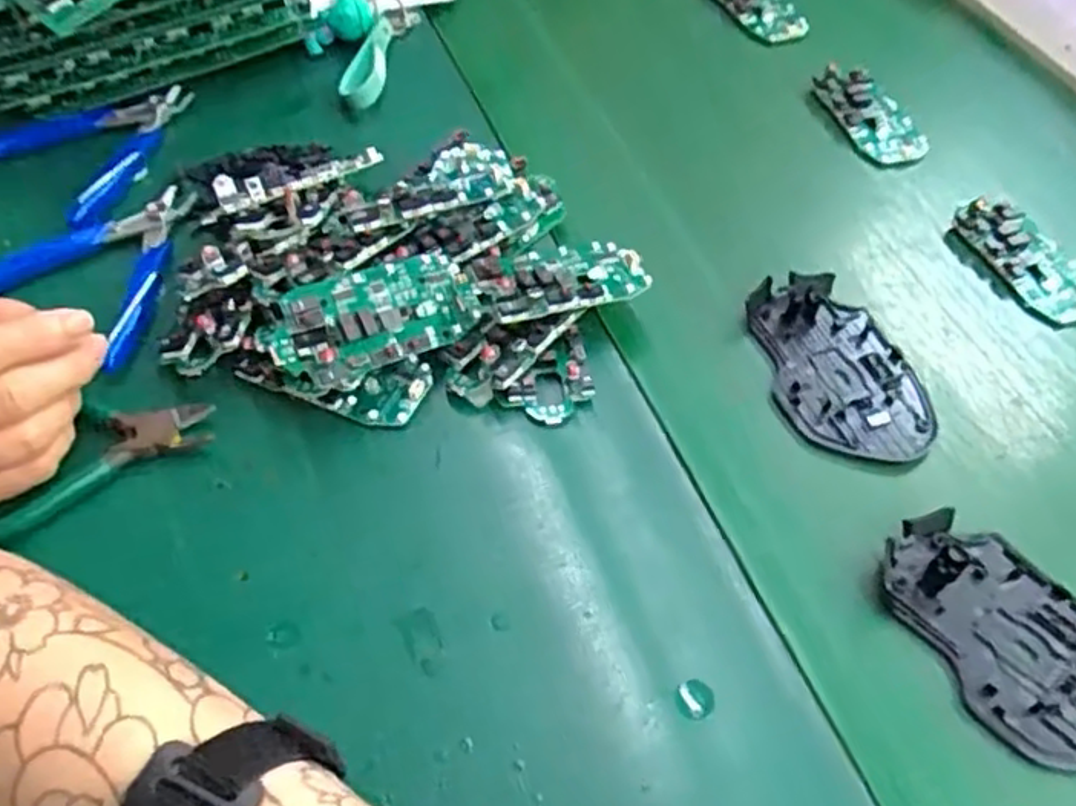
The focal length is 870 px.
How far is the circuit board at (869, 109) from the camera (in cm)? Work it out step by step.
Edges: (827, 64), (908, 167)
Real size: about 8.4 cm
Apparent size = sqrt((908 - 827)^2 + (167 - 64)^2) = 131 px
Distance from the camera = focal length * real size / apparent size = 870 * 8.4 / 131 = 55.8 cm
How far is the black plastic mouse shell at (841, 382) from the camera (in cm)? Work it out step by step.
Edges: (759, 283), (916, 465)
Real size: about 12.0 cm
Apparent size = sqrt((916 - 759)^2 + (465 - 283)^2) = 240 px
Distance from the camera = focal length * real size / apparent size = 870 * 12.0 / 240 = 43.5 cm
